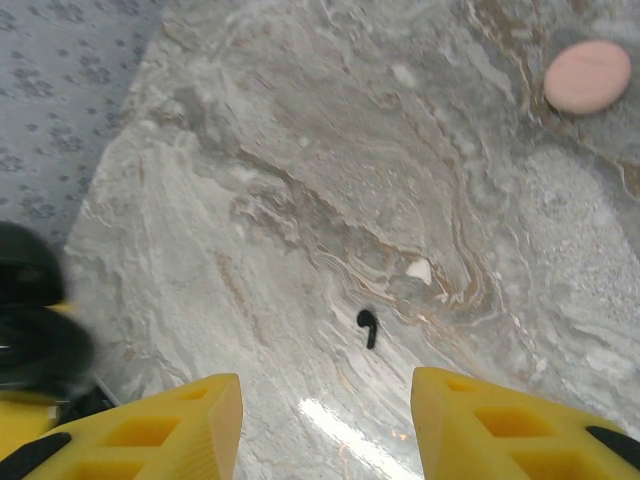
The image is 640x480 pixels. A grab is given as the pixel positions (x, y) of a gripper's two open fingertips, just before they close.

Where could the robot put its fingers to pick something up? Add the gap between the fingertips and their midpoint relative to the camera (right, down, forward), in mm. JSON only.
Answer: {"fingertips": [[367, 291], [368, 365]], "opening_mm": 60, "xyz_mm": [39, 72, 323]}

